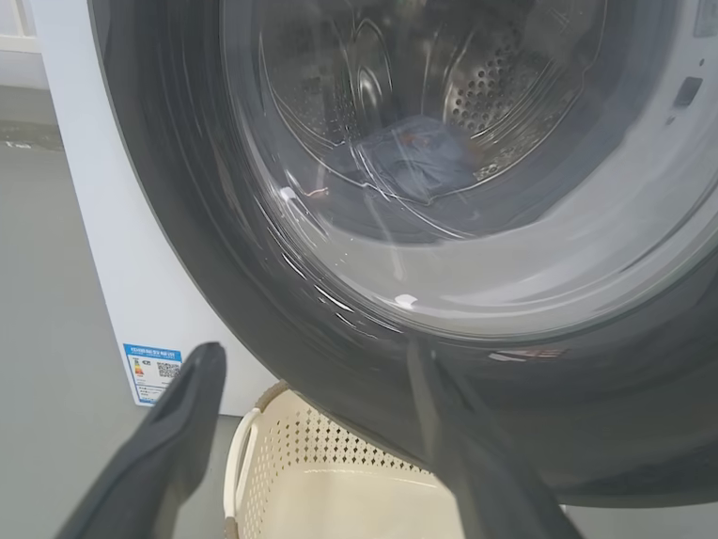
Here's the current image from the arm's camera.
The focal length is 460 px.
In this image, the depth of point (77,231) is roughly 85.4 cm.
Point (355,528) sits 51.4 cm from the camera.
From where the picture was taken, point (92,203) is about 39.1 cm away.
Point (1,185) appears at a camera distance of 96.7 cm.
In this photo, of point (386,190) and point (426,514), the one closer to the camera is point (386,190).
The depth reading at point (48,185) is 99.1 cm.
